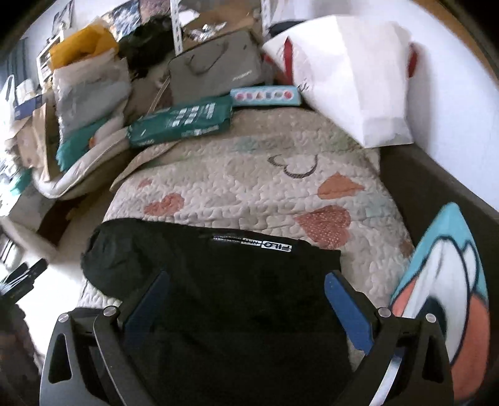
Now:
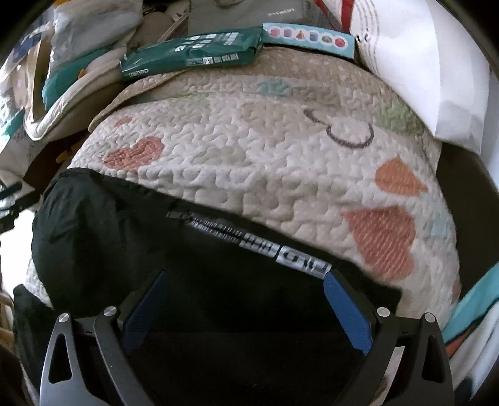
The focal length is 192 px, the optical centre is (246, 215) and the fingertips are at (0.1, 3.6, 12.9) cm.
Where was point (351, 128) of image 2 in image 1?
[301, 163]
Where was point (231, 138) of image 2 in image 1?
[225, 188]
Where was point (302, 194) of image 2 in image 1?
[269, 212]
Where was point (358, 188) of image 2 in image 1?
[302, 202]
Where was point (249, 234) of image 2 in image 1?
[245, 238]
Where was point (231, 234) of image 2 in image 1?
[235, 239]
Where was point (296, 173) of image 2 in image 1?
[266, 202]
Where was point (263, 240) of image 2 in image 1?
[252, 240]
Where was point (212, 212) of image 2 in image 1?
[224, 230]
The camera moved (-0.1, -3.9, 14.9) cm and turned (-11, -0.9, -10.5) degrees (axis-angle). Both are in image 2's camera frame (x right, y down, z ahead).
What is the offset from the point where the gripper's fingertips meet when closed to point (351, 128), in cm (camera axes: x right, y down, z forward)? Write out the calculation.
Match in image 1: (301, 163)
Lens distortion: too large to triangulate
Depth ≈ 24.0 cm
Right of the camera ≈ 16.0 cm
Down from the camera ≈ -13.2 cm
Offset = (right, down, depth) - fingertips = (16.0, -13.2, 24.0) - (0.1, 3.6, 12.9) = (15.9, -16.8, 11.1) cm
Between the fingers? no
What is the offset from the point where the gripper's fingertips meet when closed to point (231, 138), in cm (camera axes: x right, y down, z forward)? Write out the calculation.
Match in image 1: (225, 188)
Lens distortion: small
Corrected for the turn = (225, 188) rotated by (11, 0.9, 10.5) degrees = (236, 146)
Shift in y = 146 - 138 = 8 px, too small to triangulate
Depth ≈ 22.9 cm
Right of the camera ≈ -2.0 cm
Down from the camera ≈ -9.7 cm
Offset = (right, down, depth) - fingertips = (-2.0, -9.7, 22.9) - (0.1, 3.6, 12.9) = (-2.1, -13.3, 10.0) cm
Between the fingers? no
